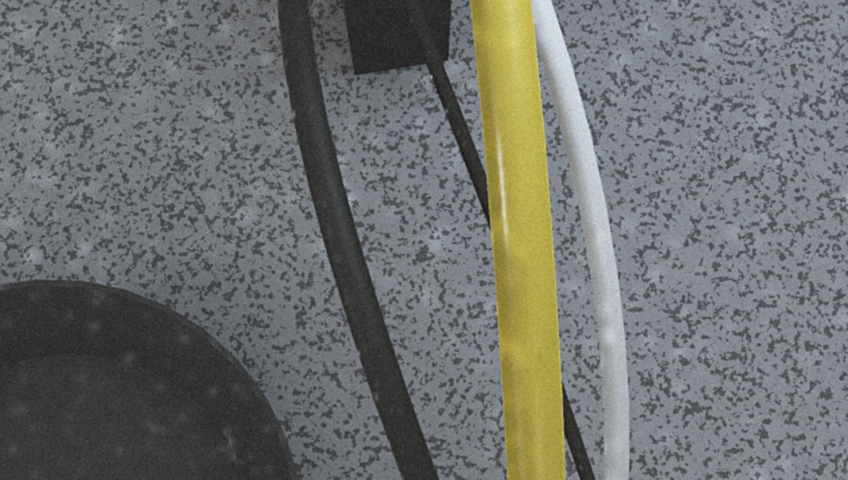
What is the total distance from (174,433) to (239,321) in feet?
0.20

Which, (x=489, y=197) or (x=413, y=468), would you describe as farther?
(x=413, y=468)

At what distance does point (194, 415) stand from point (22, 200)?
0.14 m

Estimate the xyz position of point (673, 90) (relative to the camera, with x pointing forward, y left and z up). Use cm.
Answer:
(59.8, -13.1, 7.9)

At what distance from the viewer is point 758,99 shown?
596 mm

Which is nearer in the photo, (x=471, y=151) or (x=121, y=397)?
(x=471, y=151)

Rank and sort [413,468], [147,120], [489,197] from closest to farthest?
1. [489,197]
2. [413,468]
3. [147,120]

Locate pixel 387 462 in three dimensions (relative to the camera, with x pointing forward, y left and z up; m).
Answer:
(0.543, 0.017, -0.106)

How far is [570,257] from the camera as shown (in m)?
0.57

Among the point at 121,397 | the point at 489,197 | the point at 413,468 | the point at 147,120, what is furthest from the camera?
the point at 147,120

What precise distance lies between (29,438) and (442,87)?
1.087ft

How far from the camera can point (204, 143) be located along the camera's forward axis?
589 millimetres

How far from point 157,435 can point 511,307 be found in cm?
33.4

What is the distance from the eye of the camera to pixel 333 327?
561 mm

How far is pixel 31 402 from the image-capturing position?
54.7 cm

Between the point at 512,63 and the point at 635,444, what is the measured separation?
337 mm

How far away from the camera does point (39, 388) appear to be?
1.800 ft

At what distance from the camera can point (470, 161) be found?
0.31 metres

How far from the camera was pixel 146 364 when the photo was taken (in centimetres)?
54.9

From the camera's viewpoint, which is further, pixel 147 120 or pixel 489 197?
pixel 147 120

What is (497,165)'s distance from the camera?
9.85 inches

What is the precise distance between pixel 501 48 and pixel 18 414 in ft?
1.26

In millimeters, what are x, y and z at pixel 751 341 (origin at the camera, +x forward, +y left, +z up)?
(560, -161, -50)
